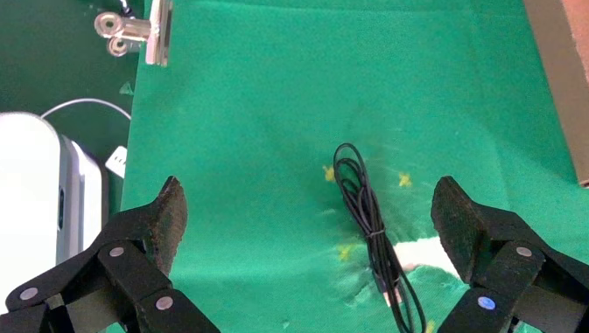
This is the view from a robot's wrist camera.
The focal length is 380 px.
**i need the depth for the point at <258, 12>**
around 37.6 centimetres

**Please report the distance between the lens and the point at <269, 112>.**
around 34.6 centimetres

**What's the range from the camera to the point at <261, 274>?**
around 30.6 centimetres

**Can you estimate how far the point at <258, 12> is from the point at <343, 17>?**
around 8.6 centimetres

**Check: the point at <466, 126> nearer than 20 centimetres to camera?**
no

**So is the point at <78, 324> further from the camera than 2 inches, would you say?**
yes

